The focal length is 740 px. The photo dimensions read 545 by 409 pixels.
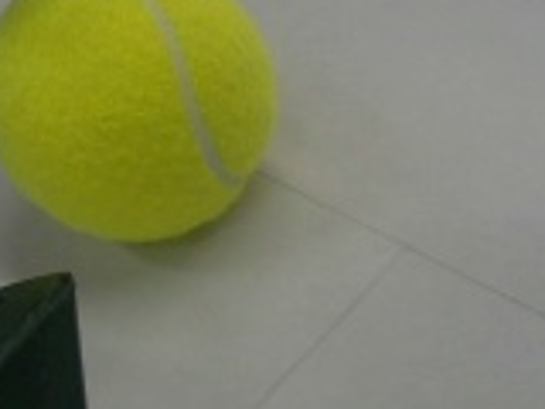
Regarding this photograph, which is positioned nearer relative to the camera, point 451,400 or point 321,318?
point 451,400

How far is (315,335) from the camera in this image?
0.534 feet

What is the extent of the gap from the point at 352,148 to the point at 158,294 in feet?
0.219

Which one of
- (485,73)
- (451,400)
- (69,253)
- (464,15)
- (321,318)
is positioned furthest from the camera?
(464,15)

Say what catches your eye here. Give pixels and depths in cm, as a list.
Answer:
- ball [127,93]: 15.0 cm

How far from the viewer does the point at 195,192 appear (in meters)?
0.163

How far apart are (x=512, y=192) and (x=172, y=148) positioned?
0.281 feet

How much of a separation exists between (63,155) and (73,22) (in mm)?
26

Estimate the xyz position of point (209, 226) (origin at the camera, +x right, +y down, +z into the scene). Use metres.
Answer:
(-0.016, 0.006, 0.192)

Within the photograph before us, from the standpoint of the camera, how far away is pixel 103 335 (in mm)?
173

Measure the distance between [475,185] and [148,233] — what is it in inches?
3.24

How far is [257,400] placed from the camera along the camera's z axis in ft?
0.503

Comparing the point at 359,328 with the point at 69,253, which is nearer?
the point at 359,328

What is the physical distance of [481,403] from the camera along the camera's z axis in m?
0.144

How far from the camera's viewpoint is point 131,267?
0.187 m

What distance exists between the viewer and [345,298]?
0.554 ft

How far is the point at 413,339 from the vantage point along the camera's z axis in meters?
0.158

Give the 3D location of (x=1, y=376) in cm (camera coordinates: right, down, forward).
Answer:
(-2.7, 1.7, 7.4)
